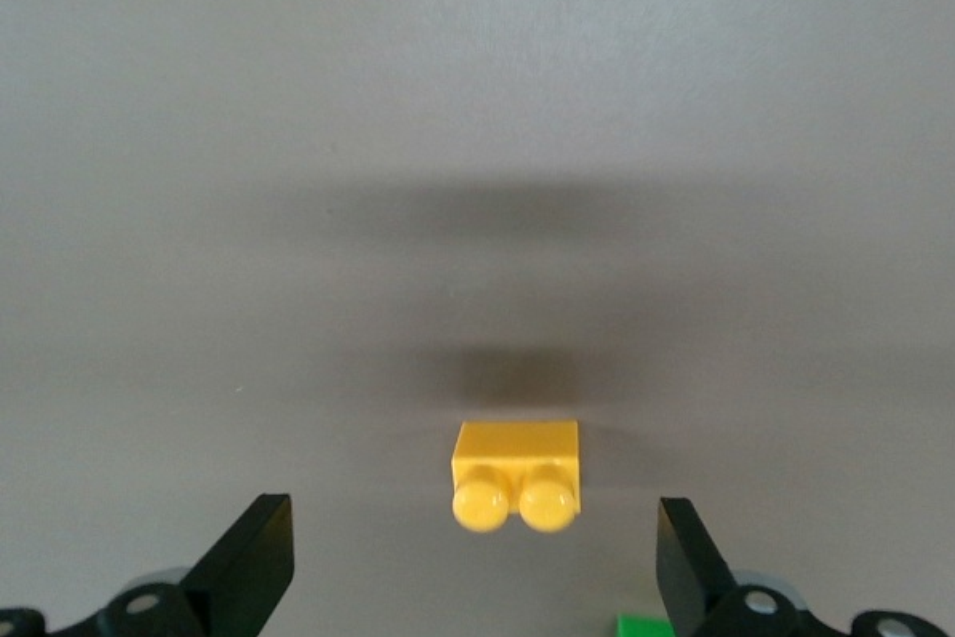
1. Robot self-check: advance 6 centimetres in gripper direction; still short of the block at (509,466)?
Yes
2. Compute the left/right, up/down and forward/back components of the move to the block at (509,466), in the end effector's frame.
Right 0.7 centimetres, down 3.9 centimetres, forward 12.8 centimetres
